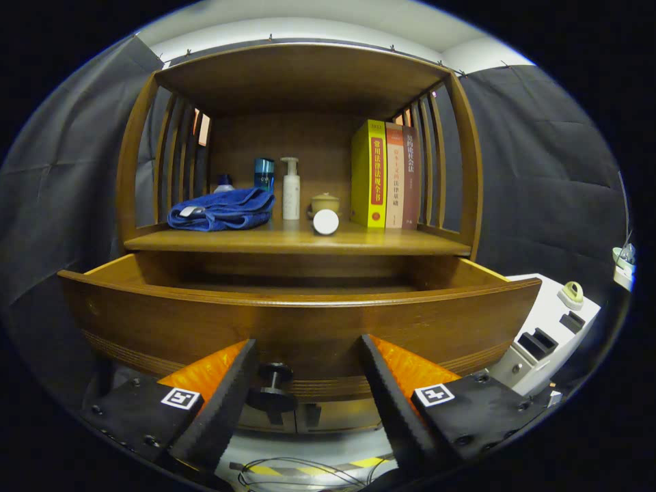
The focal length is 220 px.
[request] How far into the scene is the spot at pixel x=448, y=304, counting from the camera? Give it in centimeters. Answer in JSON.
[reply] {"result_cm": 15.1}
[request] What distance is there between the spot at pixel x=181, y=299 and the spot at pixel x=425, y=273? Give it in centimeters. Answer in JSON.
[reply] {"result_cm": 39.3}
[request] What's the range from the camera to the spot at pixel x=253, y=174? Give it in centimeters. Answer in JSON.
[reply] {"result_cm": 57.4}
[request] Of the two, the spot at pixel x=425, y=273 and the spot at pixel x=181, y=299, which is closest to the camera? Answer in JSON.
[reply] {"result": "spot at pixel x=181, y=299"}
